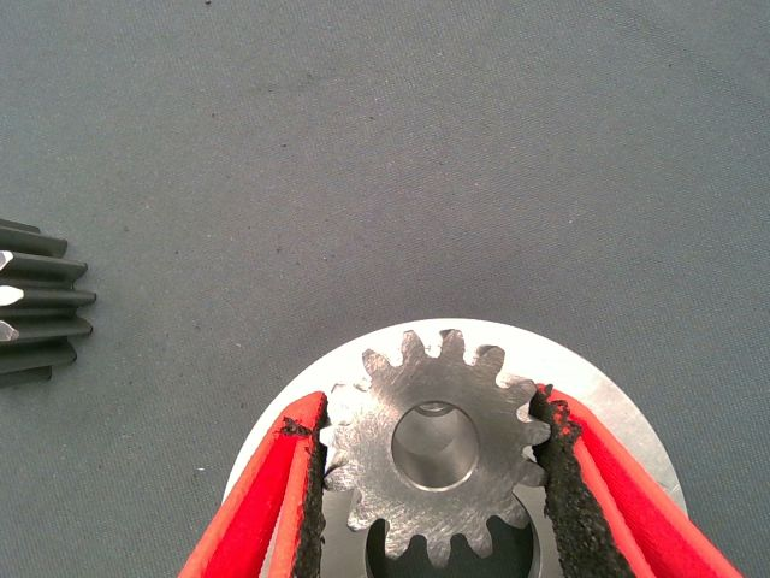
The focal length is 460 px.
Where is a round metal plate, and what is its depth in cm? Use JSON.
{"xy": [600, 397], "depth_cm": 13.3}
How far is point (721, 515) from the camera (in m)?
0.138
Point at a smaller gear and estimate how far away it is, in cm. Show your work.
Location: (433, 483)
Endpoints: (425, 538), (448, 330)
Size in pixels = sqrt((448 - 425)^2 + (538 - 330)^2) = 209 px
Physical size ≈ 3.5 cm
Distance = focal length * physical size / size in pixels = 460 * 3.5 / 209 = 7.7 cm
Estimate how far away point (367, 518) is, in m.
0.077
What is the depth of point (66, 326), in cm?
13.4
